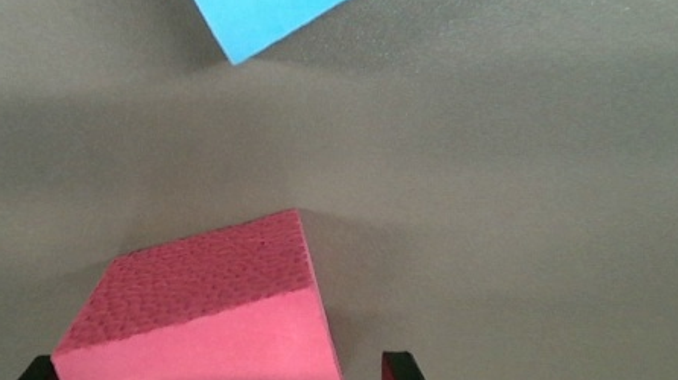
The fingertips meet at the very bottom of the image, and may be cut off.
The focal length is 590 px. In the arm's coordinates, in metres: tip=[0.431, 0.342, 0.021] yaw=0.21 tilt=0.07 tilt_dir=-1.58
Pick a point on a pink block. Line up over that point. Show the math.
Pink block: at (196, 364)
Going straight down, the gripper lands at: (224, 368)
Offset right in the picture ≈ -0.003 m
Offset up in the picture ≈ 0.020 m
Picture right, in the arm's axes = (cos(yaw), sin(yaw)) = (cos(0.21), sin(0.21)) = (0.978, 0.208)
Picture up, in the arm's axes = (-sin(yaw), cos(yaw)) = (-0.208, 0.978)
Move = offset right × picture right + offset up × picture up = -0.003 × (0.978, 0.208) + 0.020 × (-0.208, 0.978) = (-0.007, 0.019) m
New position = tip + move = (0.431, 0.342) + (-0.007, 0.019) = (0.424, 0.361) m
Distance to move = √((-0.007)² + 0.019²) = 0.02025 m
Lined up already (within 0.02 m)? 0.02025 ≥ 0.02, so no
